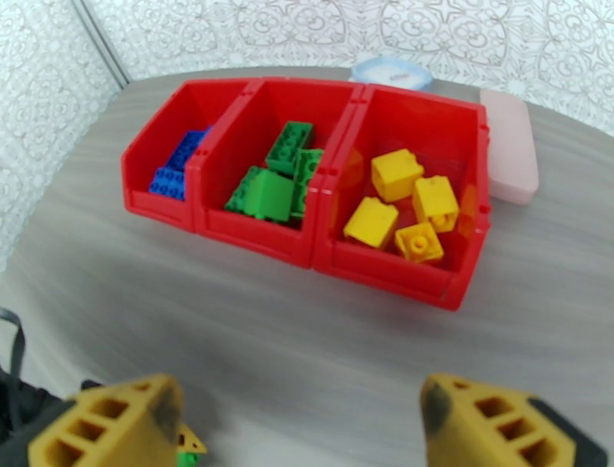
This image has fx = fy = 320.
Suppose each object is pasted where the other one was. Is the green lego at (x=269, y=192) now to the right or left of the yellow lego at (x=395, y=170)?
right
If a robot correctly reported which side of the yellow lego at (x=395, y=170) the green lego at (x=269, y=192) is on, what did it report, right or left?
left
